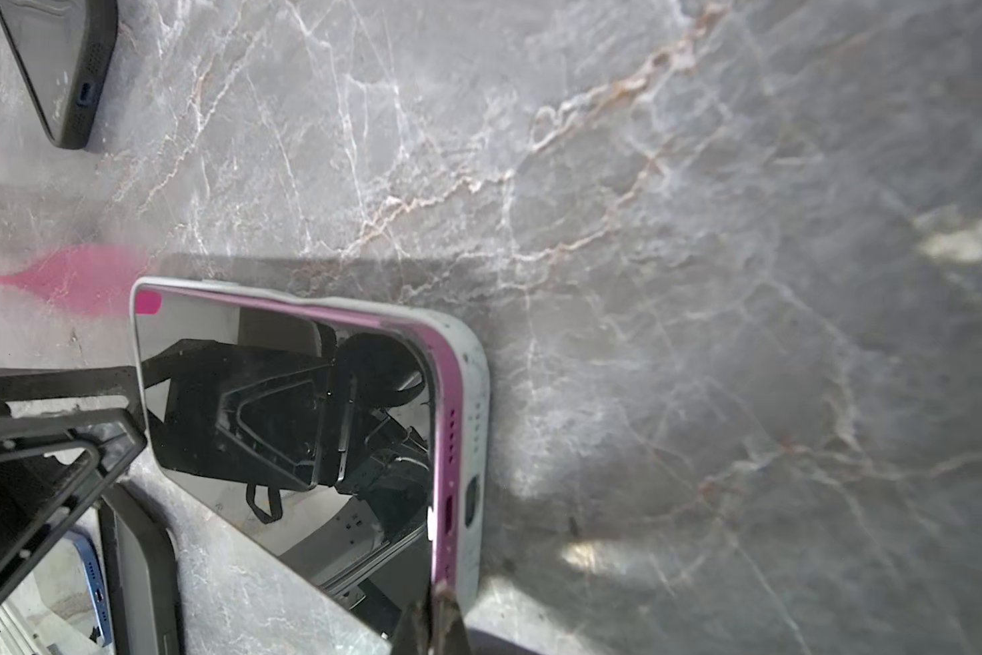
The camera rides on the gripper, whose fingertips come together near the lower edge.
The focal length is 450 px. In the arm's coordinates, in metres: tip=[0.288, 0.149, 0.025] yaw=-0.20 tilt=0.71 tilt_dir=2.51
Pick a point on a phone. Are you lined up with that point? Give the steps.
Phone: at (59, 22)
Spot straight below the gripper: (472, 582)
Offset right in the picture ~ -0.182 m
Offset up in the picture ~ 0.159 m
Picture right, in the arm's axes = (cos(yaw), sin(yaw)) = (cos(-0.20), sin(-0.20)) = (0.980, -0.199)
Picture up, in the arm's axes = (-sin(yaw), cos(yaw)) = (0.199, 0.980)
Move = offset right * picture right + offset up * picture up = -0.182 * (0.980, -0.199) + 0.159 * (0.199, 0.980) = (-0.147, 0.192) m
Goal = tip + move = (0.288, 0.149) + (-0.147, 0.192) = (0.141, 0.341) m
Length of the move = sqrt((-0.147)**2 + 0.192**2) = 0.242 m
Lined up (within 0.02 m)? 0.242 >= 0.02, so no
